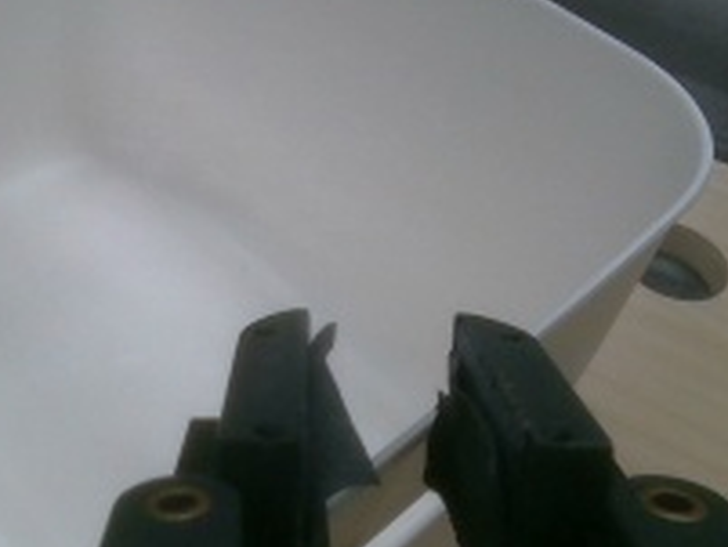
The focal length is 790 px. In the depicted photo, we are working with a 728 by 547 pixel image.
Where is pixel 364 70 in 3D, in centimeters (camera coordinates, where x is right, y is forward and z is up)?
(-0.1, 26.9, 6.7)

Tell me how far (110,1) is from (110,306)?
5.08 inches

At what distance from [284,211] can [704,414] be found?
177 millimetres

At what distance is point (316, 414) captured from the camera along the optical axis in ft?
0.29

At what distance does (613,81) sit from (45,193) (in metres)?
0.24

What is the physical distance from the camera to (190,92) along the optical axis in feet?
1.08

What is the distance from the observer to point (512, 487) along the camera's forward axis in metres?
0.08

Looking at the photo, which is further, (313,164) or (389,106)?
(313,164)

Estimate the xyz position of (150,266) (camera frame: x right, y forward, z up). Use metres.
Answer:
(-0.087, 0.316, 0.003)

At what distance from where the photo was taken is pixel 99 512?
0.24 m

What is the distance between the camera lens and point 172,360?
0.946 ft

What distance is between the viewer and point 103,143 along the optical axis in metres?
0.35

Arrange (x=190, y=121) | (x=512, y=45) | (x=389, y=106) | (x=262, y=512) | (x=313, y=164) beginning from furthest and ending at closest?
1. (x=190, y=121)
2. (x=313, y=164)
3. (x=389, y=106)
4. (x=512, y=45)
5. (x=262, y=512)

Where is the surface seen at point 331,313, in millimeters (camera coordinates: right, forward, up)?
(-13, 304, -16)

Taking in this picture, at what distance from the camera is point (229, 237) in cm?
32.7

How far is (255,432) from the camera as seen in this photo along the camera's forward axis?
2.98 inches

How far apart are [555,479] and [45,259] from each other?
0.927 ft

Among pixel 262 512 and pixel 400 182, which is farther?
pixel 400 182

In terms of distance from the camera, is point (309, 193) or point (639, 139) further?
point (309, 193)

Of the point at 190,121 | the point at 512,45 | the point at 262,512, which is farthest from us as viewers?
the point at 190,121

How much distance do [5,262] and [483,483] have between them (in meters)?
0.28

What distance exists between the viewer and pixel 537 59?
22.5 cm

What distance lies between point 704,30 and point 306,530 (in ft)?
6.25
